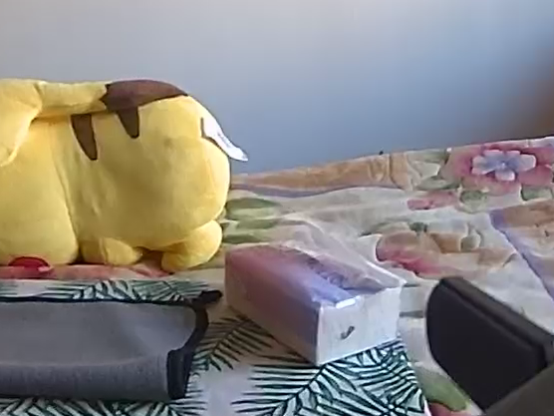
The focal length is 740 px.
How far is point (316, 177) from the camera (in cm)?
108.5
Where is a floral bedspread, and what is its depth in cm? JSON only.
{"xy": [508, 215], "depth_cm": 89.1}
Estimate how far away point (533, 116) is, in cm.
178.2
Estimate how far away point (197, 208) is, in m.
0.843
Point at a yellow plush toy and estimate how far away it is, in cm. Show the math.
Location: (32, 171)
Edges: (35, 80), (37, 257)
Apparent span = √((37 − 35)² + (257 − 80)²) = 177 px
Actual span ≈ 21.3 cm
Distance = focal length × actual span ÷ apparent span = 740 × 21.3 ÷ 177 = 89.1 cm
